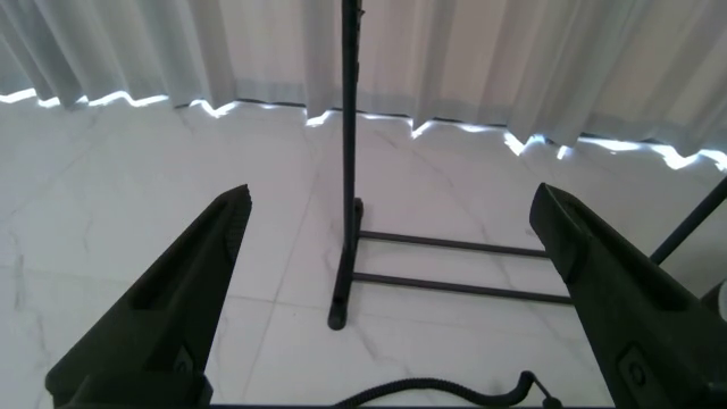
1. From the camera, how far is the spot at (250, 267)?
36.2 in
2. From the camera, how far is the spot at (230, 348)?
29.9 in
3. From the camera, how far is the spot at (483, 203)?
45.0 in
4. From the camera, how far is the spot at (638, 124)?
54.0 in
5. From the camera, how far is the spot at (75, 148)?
48.9 in
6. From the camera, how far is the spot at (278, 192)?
44.5 in
